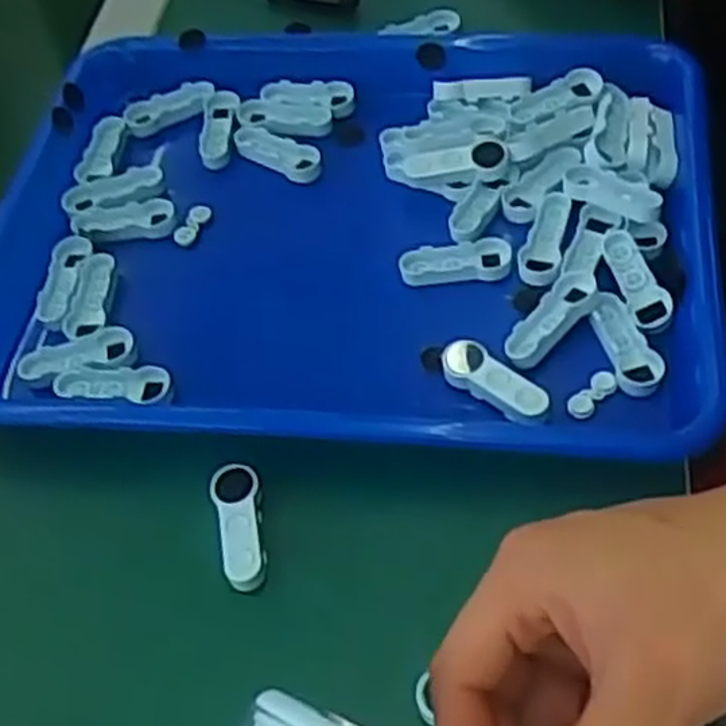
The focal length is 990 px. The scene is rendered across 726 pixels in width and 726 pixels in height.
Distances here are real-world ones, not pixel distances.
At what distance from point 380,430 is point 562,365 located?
0.087 m

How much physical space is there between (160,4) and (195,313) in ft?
0.843

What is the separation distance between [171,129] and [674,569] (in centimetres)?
37.5

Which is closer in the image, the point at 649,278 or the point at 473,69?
the point at 649,278

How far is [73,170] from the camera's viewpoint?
50.0cm

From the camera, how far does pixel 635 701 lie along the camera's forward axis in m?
0.235

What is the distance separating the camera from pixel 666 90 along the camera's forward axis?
481 mm

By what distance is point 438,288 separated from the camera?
447mm

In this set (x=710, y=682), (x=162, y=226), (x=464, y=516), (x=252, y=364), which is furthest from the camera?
(x=162, y=226)

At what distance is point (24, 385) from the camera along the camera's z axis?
1.419 ft

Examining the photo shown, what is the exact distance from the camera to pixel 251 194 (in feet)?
1.618

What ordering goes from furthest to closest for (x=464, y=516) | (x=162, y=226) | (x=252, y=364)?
(x=162, y=226) → (x=252, y=364) → (x=464, y=516)

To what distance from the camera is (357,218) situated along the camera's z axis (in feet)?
1.552

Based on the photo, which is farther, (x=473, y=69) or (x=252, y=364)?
(x=473, y=69)

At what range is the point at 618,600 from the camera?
9.52 inches

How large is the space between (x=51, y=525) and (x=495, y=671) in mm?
229

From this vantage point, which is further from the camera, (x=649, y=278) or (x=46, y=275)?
(x=46, y=275)

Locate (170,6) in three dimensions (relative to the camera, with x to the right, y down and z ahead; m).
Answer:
(-0.114, -0.213, 0.597)

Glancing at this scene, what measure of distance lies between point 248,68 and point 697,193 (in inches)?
9.33

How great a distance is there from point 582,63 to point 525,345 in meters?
0.162

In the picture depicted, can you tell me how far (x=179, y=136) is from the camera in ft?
1.697

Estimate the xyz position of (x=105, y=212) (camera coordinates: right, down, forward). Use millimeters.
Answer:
(-124, -73, 484)

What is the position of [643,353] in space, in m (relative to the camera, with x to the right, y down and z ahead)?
(0.116, -0.004, 0.407)
